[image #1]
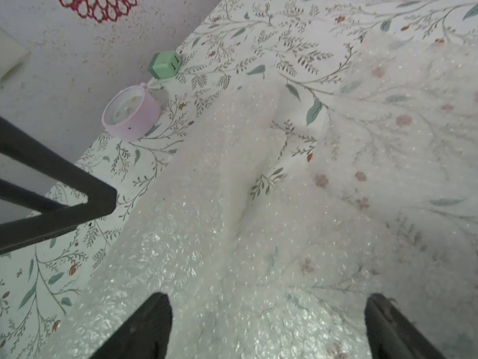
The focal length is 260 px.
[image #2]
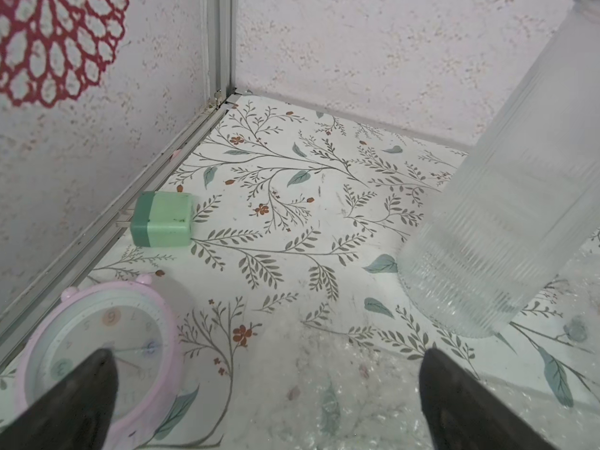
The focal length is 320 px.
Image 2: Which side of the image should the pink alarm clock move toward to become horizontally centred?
Right.

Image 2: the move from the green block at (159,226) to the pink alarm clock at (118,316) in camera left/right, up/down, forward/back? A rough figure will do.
Left 9 mm, down 46 mm and back 48 mm.

